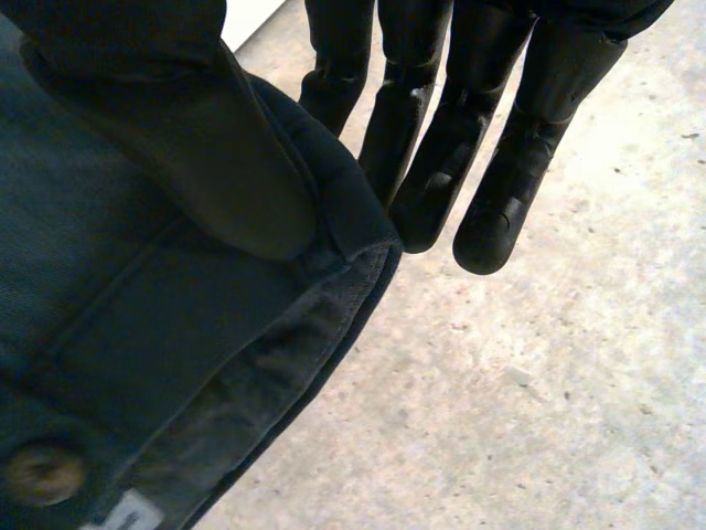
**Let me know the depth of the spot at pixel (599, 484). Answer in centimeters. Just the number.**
62.6

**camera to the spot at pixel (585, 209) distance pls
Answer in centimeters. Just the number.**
73.6

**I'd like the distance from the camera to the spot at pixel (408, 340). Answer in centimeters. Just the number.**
73.4

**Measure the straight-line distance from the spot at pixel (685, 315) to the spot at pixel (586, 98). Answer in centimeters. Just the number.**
41.1

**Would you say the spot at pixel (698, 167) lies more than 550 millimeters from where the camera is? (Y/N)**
Y

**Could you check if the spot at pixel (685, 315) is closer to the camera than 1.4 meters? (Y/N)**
Y

